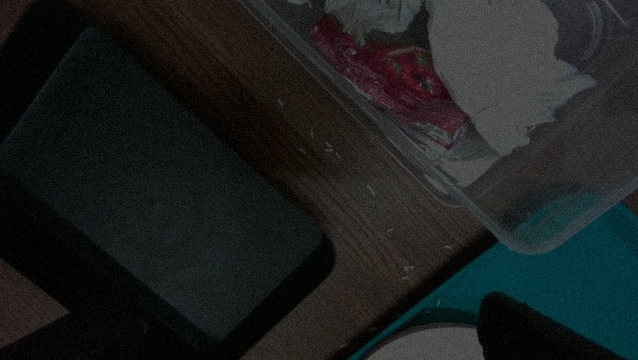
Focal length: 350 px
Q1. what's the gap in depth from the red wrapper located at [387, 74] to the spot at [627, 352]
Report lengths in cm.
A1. approximately 7 centimeters

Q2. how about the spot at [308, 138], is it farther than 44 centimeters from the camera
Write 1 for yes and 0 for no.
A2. 0

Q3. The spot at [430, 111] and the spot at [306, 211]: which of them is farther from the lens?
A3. the spot at [306, 211]

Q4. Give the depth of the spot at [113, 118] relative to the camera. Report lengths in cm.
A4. approximately 28 centimeters

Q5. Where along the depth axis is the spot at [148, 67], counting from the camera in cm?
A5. approximately 27 centimeters

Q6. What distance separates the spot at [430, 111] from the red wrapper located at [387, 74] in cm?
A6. approximately 4 centimeters

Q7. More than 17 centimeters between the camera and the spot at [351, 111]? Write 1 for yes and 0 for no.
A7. 1

